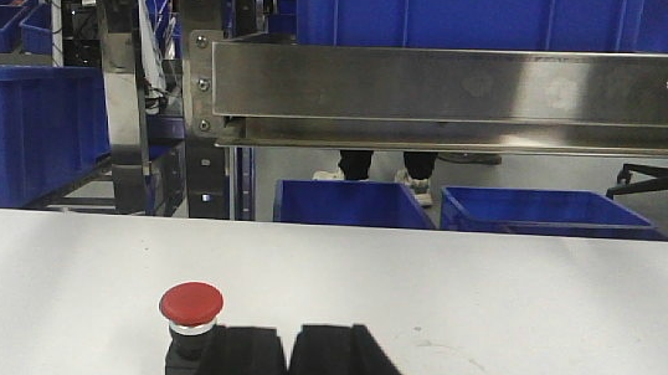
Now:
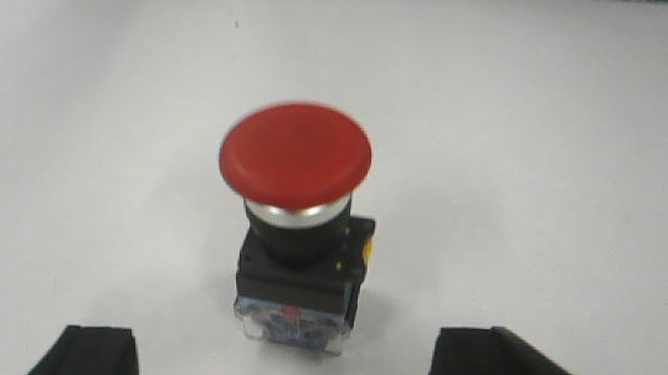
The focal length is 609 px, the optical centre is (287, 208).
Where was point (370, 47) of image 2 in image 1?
[226, 259]
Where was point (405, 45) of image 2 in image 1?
[246, 256]
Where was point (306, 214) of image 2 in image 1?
[198, 327]
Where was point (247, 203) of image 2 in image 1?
[171, 326]
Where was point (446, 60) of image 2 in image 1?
[268, 264]
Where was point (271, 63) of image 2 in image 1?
[169, 271]
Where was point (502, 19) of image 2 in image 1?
[300, 239]
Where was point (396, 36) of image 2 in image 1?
[241, 252]
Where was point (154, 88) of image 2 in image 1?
[99, 289]
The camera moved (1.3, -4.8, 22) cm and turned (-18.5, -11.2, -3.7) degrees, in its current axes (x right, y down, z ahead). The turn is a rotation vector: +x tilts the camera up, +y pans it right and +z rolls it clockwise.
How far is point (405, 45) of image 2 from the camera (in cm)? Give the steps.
Same point in image 1: (246, 256)
Lens distortion: small
Corrected for the turn = (246, 256) rotated by (18.5, 11.2, 3.7) degrees = (371, 57)
Parallax in x = 371 − 405 = -34 px
Pixels from centre = 371 − 287 = 84 px
Depth = (focal length × move right − pixels from centre × move ahead) ÷ parallax = (609 × 1.3 − 84 × 22) ÷ (-34) = (791.7 − 1848) ÷ (-34) = -1056.3 ÷ (-34) = 31.1 cm
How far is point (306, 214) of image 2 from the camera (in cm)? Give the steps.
Same point in image 1: (198, 327)
Lens distortion: small
Corrected for the turn = (198, 327) rotated by (18.5, 11.2, 3.7) degrees = (318, 126)
Parallax in y = 126 − 214 = -88 px
Pixels from centre = 126 − 208 = -82 px
Depth = (focal length × move down − pixels from centre × move ahead) ÷ parallax = (609 × (-4.8) − (-82) × 22) ÷ (-88) = (-2923.2 − (-1804)) ÷ (-88) = -1119.2 ÷ (-88) = 12.7 cm
